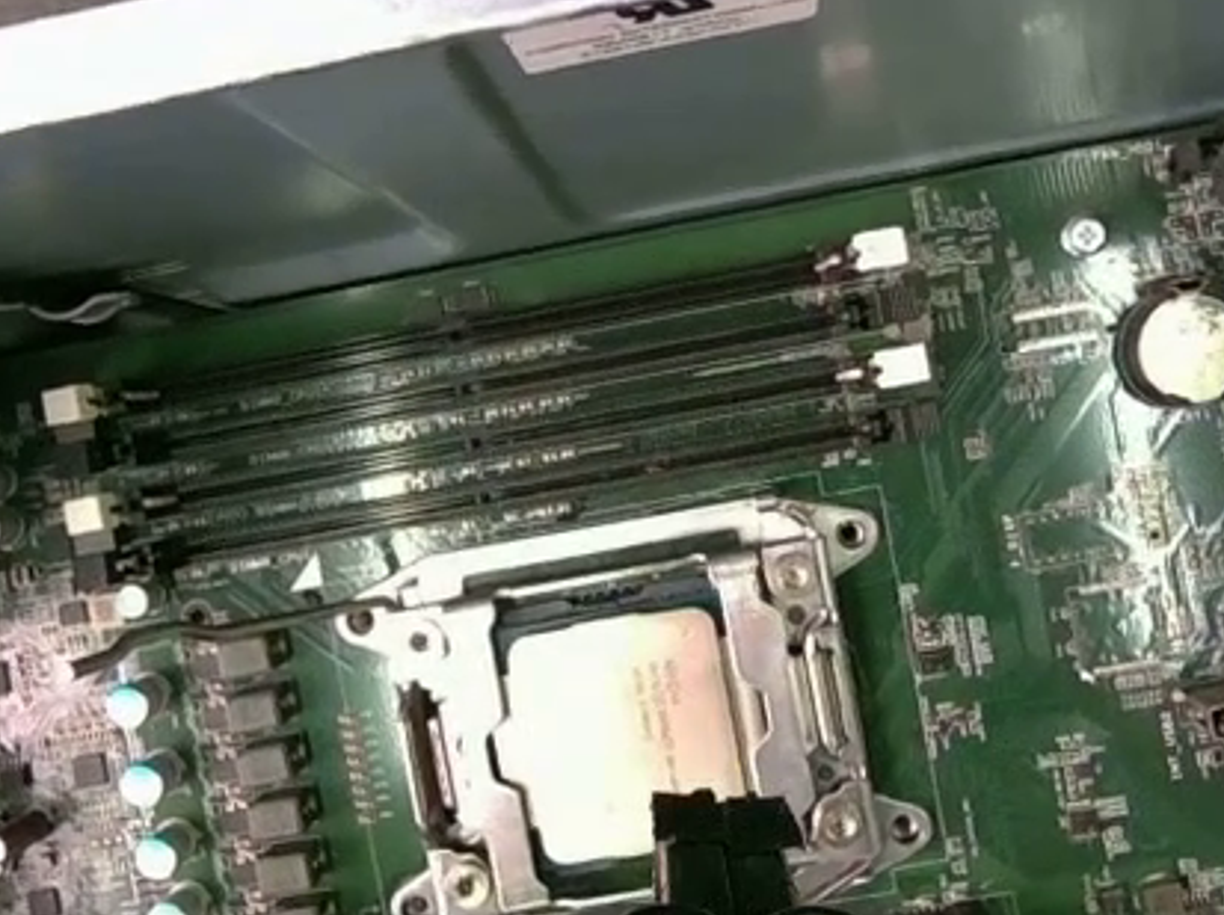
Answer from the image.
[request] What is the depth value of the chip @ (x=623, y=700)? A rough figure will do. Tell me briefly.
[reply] Looks like 0.21 metres.
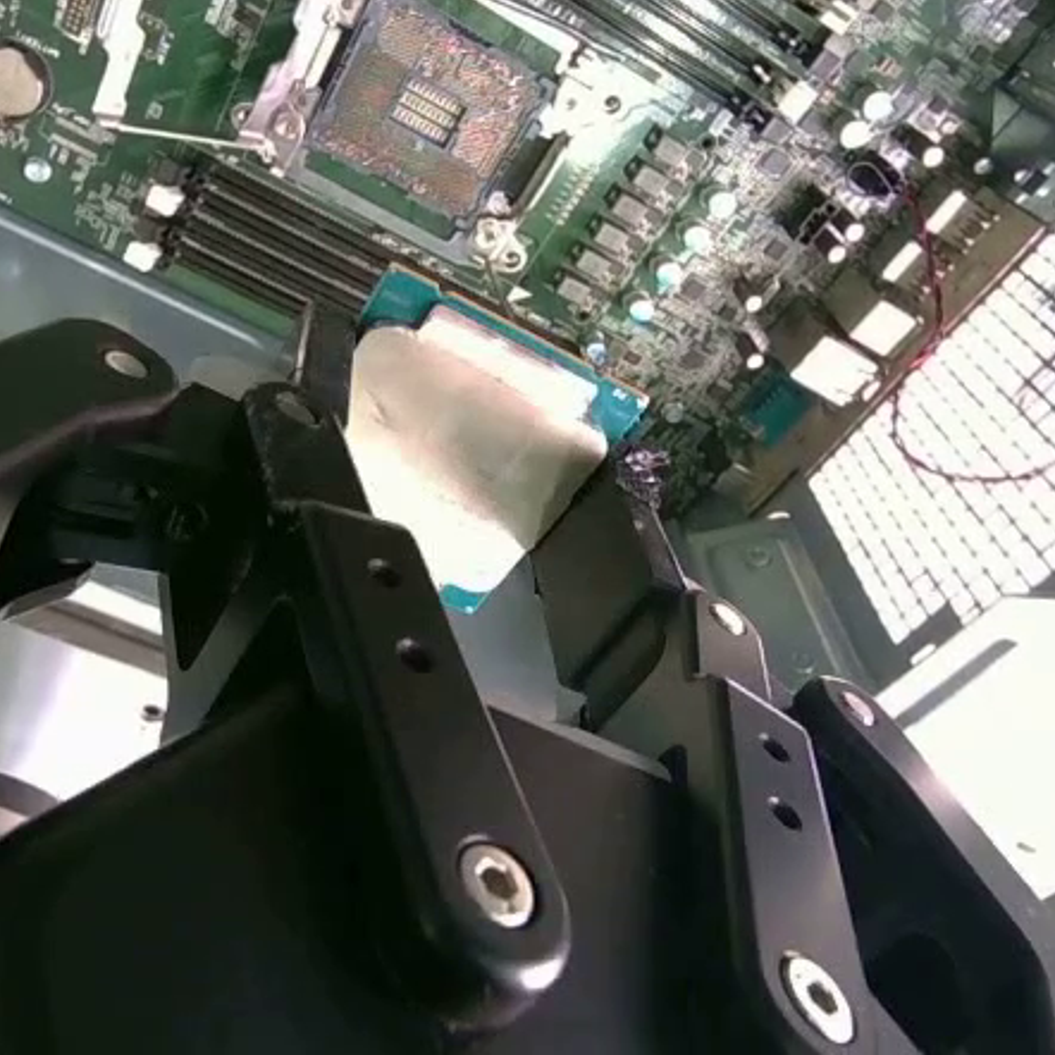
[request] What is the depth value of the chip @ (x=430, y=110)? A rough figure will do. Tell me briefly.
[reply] Looks like 0.28 metres.
